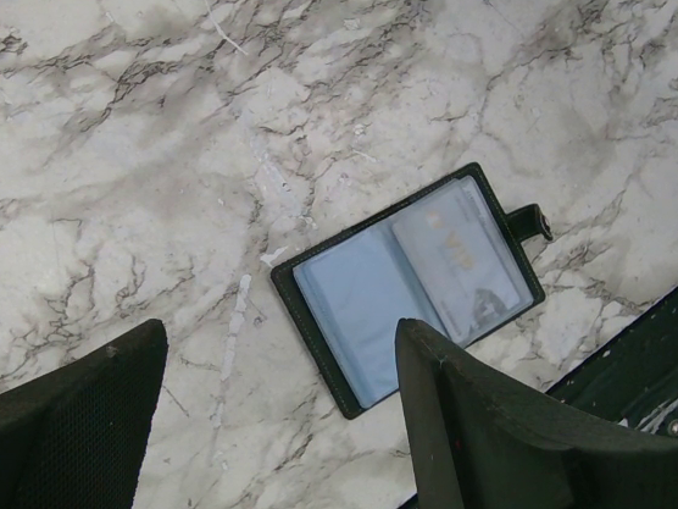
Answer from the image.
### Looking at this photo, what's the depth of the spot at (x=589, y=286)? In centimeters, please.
37.9 cm

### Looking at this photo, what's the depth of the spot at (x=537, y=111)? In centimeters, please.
37.5 cm

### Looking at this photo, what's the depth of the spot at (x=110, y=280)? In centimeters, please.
29.0 cm

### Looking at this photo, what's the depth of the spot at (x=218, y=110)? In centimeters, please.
31.4 cm

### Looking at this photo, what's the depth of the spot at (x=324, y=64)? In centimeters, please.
33.4 cm

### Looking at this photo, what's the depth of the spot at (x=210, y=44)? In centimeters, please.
31.4 cm

